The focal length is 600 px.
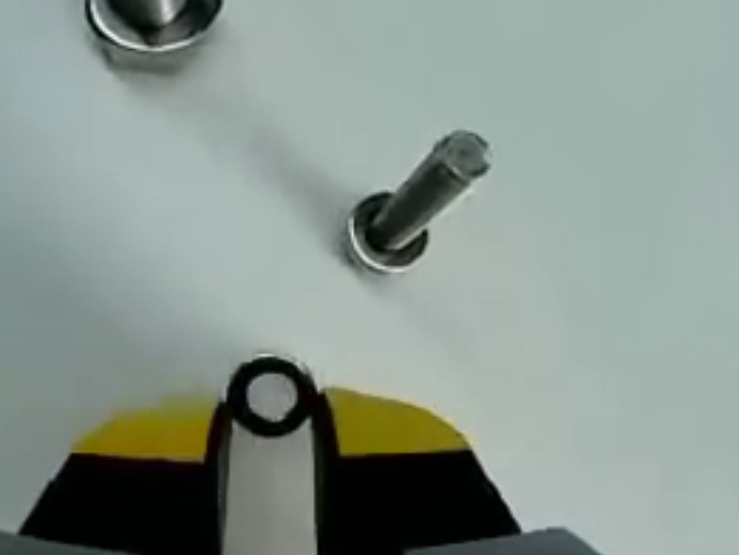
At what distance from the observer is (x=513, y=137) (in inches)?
6.68

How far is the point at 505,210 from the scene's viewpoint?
0.164 meters

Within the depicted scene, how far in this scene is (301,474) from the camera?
0.139 metres

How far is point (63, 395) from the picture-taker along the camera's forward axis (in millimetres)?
129

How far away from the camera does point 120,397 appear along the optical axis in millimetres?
132

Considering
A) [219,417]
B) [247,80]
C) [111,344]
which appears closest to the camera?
[219,417]

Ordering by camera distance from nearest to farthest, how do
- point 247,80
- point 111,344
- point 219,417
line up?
point 219,417 → point 111,344 → point 247,80

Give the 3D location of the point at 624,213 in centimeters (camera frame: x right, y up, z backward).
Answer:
(8.0, 1.6, -17.4)

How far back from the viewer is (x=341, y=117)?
0.158 m

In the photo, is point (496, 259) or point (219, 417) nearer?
point (219, 417)

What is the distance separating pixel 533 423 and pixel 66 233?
5.14 inches

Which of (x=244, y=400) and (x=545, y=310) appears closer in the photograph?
(x=244, y=400)

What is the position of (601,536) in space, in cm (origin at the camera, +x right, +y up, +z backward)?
(6.9, -7.8, -15.4)

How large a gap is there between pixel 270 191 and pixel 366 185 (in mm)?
25

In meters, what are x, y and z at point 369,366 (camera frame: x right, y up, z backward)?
(0.001, -0.022, -0.148)

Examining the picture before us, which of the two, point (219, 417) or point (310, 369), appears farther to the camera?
point (310, 369)

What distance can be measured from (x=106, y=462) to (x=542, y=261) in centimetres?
12.4

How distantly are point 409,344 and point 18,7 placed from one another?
147 millimetres

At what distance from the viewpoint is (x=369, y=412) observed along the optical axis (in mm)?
102

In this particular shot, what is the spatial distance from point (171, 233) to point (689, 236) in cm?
16.0

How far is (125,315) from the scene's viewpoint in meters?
0.136

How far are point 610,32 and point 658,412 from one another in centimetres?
12.7

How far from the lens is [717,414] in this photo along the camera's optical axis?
6.73 inches
